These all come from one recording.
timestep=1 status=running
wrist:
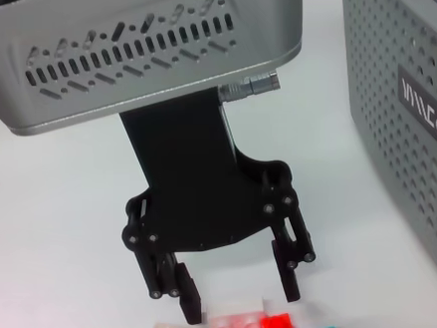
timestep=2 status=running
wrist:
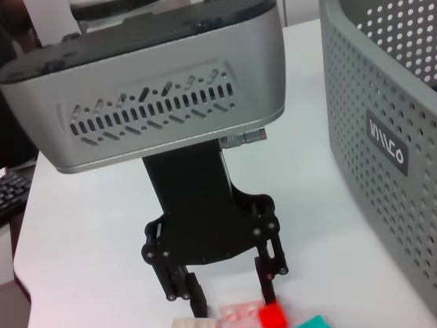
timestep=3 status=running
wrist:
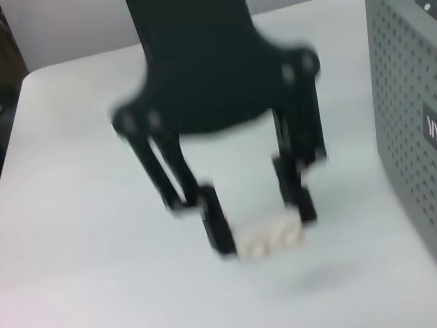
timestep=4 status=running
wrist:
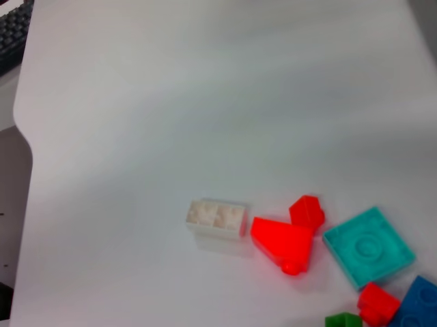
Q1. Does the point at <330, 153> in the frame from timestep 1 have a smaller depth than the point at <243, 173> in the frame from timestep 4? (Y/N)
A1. N

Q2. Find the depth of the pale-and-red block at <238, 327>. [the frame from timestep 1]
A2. 0.328 metres

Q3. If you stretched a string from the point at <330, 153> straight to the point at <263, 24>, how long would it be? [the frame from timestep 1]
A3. 0.249 metres

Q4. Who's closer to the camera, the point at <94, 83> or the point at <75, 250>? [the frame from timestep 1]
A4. the point at <94, 83>

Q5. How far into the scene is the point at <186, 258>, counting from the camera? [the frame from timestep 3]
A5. 0.411 metres

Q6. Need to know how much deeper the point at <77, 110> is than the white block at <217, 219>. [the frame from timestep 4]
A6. 0.083 metres

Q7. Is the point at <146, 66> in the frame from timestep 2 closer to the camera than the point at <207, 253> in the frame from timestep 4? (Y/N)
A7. Y

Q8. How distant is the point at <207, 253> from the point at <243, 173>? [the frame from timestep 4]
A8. 0.053 metres

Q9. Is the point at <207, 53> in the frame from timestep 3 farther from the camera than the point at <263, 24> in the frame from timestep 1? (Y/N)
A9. Y

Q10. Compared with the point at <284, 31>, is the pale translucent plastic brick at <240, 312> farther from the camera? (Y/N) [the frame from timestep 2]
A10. N

